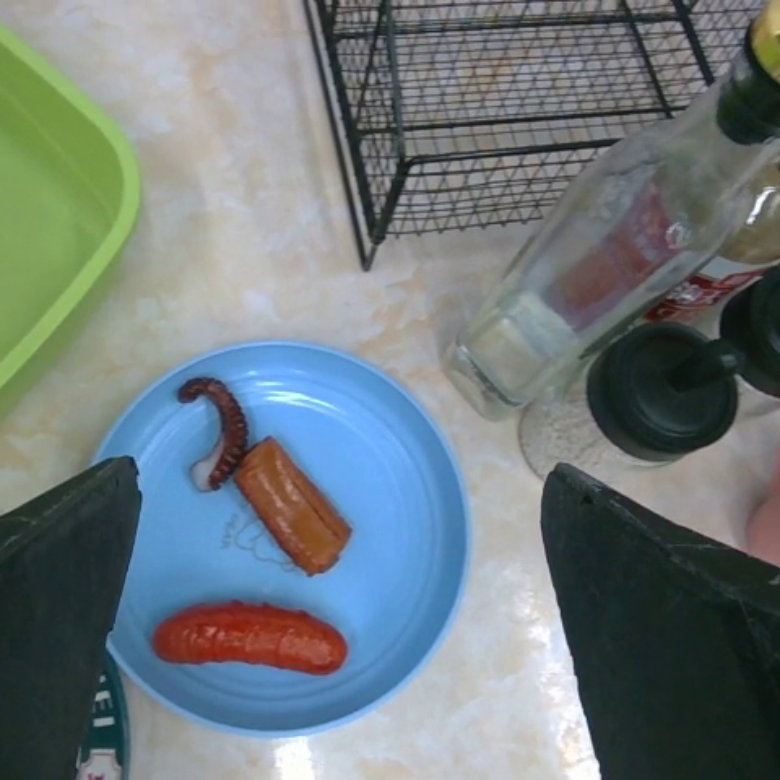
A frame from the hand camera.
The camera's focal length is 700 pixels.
**Question:** If a hook dragged the black cap @ (658, 385) horizontally until it reached the nearer side edge of the picture, would it move right or left?
**Answer:** Right

**Question:** After applying np.flipud to the image, which would appear lower, the black cap @ (658, 385) or the sausage @ (262, 634)?
**Answer:** The black cap

**Question:** Suppose the robot is aiming for the sausage @ (262, 634) but is positioned above the black cap @ (658, 385) by mistake. To fix this, should it move right or left?
**Answer:** Left

